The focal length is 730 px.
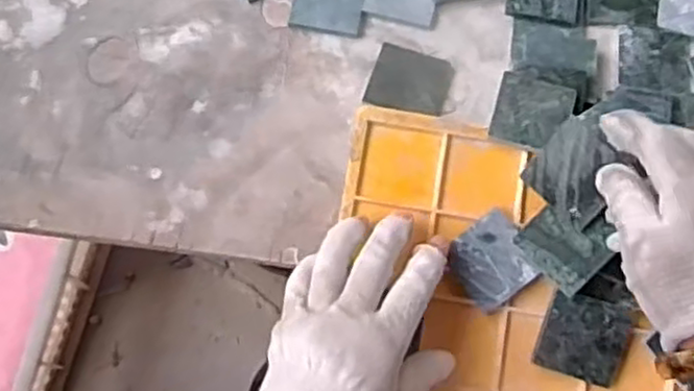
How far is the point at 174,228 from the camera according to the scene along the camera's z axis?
0.48 m

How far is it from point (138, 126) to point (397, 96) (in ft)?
0.57

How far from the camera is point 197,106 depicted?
495mm

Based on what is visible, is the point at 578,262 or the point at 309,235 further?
the point at 309,235

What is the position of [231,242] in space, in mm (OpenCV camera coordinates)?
(-74, 30, 471)

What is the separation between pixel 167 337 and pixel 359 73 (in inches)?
22.50

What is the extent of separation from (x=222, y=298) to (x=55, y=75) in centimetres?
49.7

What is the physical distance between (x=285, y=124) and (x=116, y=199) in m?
0.12

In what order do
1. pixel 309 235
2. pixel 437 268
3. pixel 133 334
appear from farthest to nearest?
1. pixel 133 334
2. pixel 309 235
3. pixel 437 268

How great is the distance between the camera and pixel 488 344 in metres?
0.44

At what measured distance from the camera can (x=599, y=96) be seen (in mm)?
481

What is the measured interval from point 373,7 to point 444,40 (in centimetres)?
5.5

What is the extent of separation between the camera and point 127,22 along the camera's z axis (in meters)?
0.51

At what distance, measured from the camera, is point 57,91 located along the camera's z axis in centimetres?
49.8

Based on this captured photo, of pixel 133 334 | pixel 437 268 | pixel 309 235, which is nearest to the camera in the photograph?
pixel 437 268

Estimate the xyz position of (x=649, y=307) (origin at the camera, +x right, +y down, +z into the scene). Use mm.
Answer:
(148, 55, 355)

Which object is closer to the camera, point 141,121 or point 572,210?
point 572,210

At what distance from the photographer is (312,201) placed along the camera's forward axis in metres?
0.48

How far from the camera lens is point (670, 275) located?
0.34 metres

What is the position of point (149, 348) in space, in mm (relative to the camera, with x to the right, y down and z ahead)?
(-253, 197, 947)

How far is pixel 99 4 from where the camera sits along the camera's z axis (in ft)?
1.70

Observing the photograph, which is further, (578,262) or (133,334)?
(133,334)

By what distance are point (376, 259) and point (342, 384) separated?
0.241ft
